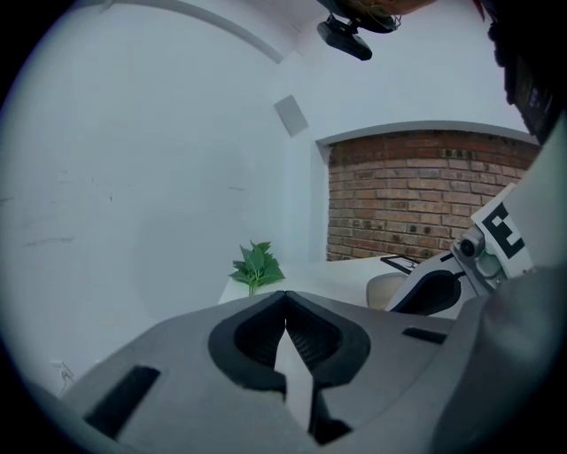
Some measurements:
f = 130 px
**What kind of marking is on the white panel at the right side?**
A black and white square marker pattern

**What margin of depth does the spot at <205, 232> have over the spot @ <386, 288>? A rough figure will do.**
0.23 m.

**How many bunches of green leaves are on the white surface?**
One

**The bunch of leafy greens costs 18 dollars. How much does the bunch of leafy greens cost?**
18 dollars

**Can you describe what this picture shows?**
A wide-angle view past a grey and black gripper shows a white surface with a bunch of green leaves, white walls, a brick section of wall and other robot parts on the right.

